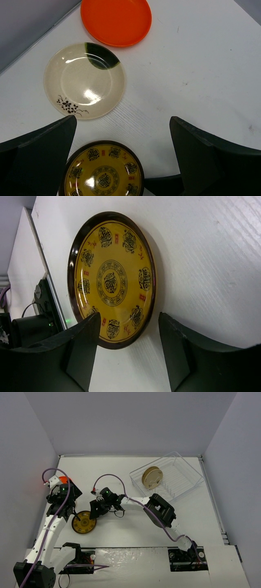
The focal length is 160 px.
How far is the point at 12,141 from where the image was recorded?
8.3 cm

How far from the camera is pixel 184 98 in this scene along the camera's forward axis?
352mm

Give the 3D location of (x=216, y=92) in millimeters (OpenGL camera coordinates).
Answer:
(205, 18, -370)

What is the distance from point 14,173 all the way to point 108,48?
301 millimetres

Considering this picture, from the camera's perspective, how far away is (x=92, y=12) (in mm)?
334

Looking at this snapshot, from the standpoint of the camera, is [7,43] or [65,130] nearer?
[65,130]

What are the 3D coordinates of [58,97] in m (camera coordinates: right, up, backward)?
(-0.130, 0.006, -0.295)

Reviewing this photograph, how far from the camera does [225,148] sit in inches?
2.79

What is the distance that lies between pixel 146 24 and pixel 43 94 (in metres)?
0.260

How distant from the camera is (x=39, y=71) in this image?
302 mm

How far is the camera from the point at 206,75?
0.371 m

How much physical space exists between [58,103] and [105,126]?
0.310ft

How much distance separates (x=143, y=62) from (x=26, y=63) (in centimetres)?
23.3

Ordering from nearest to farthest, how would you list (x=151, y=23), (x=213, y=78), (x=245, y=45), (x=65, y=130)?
(x=65, y=130), (x=151, y=23), (x=213, y=78), (x=245, y=45)

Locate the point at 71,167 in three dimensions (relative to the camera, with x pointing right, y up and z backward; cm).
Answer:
(-10.2, -11.7, -27.9)

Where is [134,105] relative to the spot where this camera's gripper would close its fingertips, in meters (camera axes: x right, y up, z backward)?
(0.017, 0.007, -0.178)

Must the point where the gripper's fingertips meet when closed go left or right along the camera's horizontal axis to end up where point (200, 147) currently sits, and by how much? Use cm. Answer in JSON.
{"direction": "right", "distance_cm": 4.5}

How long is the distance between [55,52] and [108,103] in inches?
5.80

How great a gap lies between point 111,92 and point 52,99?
0.111 m

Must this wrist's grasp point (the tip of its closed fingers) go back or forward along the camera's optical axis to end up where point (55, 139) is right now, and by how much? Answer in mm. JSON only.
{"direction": "back", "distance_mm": 42}

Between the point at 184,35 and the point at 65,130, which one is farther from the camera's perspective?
the point at 184,35

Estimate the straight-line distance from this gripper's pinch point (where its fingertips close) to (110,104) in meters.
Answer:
0.167

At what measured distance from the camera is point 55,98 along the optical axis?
0.959ft

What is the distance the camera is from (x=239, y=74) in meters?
0.390

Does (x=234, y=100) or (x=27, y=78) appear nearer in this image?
(x=27, y=78)

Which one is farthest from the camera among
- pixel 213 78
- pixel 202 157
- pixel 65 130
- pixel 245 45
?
pixel 245 45

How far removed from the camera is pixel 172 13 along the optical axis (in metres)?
0.380
